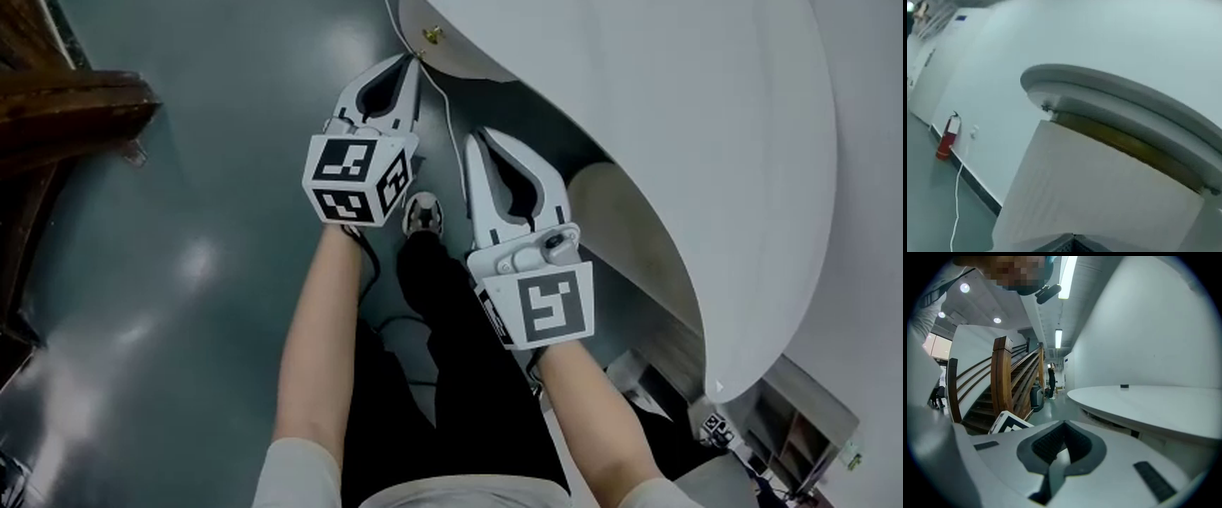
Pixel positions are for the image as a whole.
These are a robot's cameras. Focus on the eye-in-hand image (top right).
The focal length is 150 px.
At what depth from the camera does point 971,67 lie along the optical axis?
164.8 centimetres

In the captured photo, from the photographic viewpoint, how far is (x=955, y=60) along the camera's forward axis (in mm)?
1895

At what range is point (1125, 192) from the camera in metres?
0.102

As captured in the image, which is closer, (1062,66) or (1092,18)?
(1062,66)

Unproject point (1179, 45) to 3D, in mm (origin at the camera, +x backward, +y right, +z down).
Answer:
(-747, 638, -492)

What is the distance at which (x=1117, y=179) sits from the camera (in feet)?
0.347

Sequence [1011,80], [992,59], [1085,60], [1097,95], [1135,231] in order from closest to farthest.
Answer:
1. [1135,231]
2. [1097,95]
3. [1085,60]
4. [1011,80]
5. [992,59]

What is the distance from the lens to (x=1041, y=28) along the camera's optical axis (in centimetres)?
129.9

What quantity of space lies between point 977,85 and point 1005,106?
1.830ft

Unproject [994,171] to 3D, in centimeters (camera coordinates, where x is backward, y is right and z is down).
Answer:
(-101.0, -49.3, 30.3)

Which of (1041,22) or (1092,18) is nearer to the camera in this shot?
(1092,18)

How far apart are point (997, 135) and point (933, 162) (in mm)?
692

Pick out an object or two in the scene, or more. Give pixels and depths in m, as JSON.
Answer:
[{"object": "curved white counter", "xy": [1173, 120], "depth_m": 0.128}]

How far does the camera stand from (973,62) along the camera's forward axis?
166.4cm

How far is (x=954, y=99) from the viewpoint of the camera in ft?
5.301

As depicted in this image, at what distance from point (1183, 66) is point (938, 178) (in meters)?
1.741

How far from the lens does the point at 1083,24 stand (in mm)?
1095

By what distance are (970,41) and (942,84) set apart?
68.7 cm
